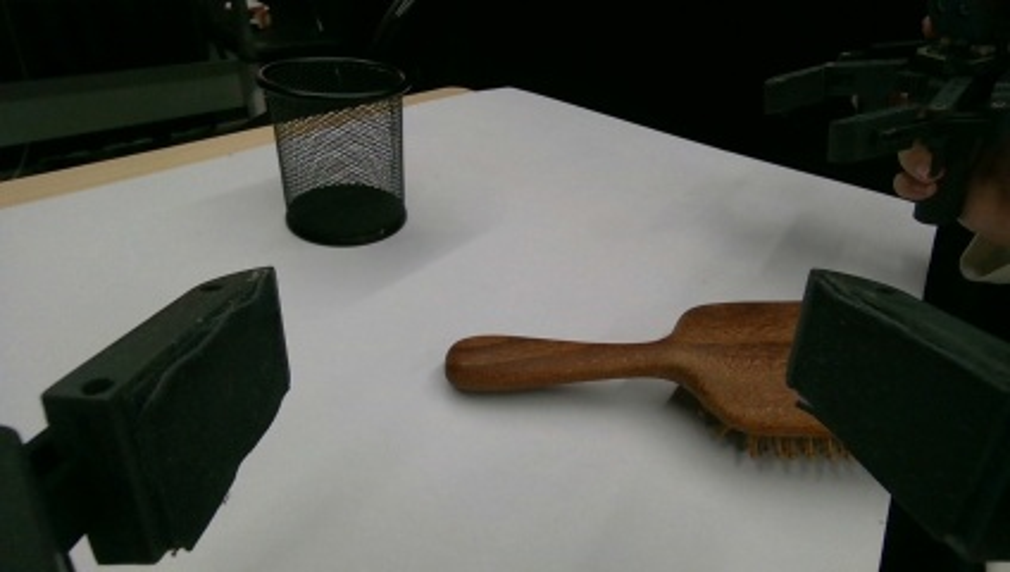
Operator: Tell me the width of the cup in the real world. Give it in m. Just the number.
Robot: 0.074
Operator: How long is the cup, measured along its longest visible side? Give it in m. Just the number.
Robot: 0.124
